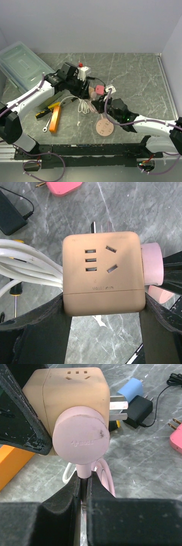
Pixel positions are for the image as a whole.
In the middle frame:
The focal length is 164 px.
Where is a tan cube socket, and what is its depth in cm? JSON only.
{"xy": [103, 273], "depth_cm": 11.0}
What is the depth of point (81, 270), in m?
0.111
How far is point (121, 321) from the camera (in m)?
0.343
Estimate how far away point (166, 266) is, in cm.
16.2
